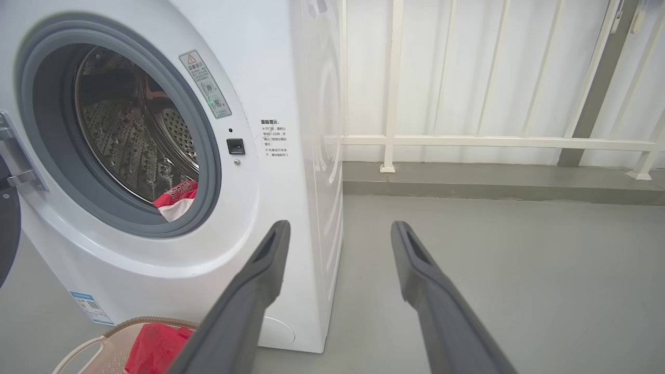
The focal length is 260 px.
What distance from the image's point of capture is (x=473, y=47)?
1046mm

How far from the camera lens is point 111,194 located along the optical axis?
493 millimetres

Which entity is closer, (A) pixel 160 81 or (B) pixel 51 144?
(A) pixel 160 81

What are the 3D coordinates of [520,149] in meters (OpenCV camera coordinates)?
(0.965, -0.302, 1.268)

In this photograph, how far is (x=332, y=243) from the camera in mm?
615

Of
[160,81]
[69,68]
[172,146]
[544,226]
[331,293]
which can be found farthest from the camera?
[544,226]

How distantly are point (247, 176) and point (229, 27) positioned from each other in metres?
0.182

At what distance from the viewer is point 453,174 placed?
123.0 centimetres

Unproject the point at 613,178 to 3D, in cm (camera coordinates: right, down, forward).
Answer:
(131.6, -13.8, 111.3)

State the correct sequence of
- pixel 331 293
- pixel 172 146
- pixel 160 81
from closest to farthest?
pixel 160 81 → pixel 331 293 → pixel 172 146

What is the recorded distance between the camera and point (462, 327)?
0.206ft

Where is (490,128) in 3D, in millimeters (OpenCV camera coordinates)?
(757, -379, 1187)

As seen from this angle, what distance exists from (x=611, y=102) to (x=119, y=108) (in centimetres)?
185.3

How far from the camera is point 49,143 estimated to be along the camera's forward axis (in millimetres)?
408

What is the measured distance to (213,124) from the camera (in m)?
0.342

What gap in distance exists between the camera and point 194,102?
13.03 inches

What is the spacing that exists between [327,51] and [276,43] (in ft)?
0.741

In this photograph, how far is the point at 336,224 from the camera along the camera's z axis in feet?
2.328

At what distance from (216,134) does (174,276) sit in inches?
11.88

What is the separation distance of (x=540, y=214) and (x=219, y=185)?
1.212m

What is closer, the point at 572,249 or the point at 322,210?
the point at 322,210

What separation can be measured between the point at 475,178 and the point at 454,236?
1.354ft

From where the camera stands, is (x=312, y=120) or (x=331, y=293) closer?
(x=312, y=120)
